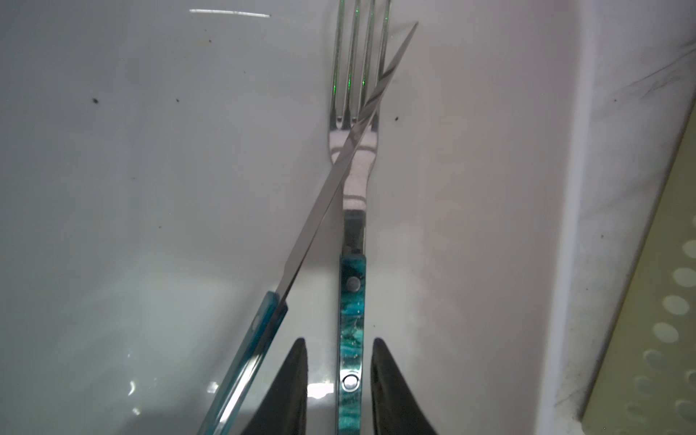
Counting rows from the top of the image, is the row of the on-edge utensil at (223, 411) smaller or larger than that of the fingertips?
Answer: larger
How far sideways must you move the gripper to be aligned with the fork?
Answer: 0.006 m right
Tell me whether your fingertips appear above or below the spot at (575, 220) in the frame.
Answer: below
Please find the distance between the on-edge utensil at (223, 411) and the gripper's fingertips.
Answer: 0.063 m
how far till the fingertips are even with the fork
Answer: 0.022 m
